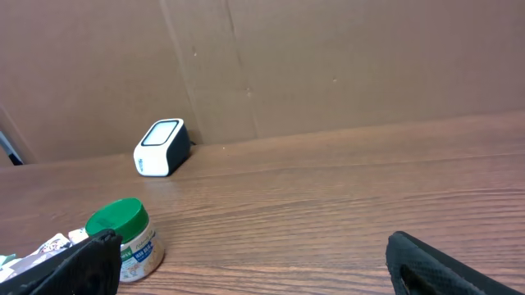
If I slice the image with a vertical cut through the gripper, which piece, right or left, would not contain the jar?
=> right
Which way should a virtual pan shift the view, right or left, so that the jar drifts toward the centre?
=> left
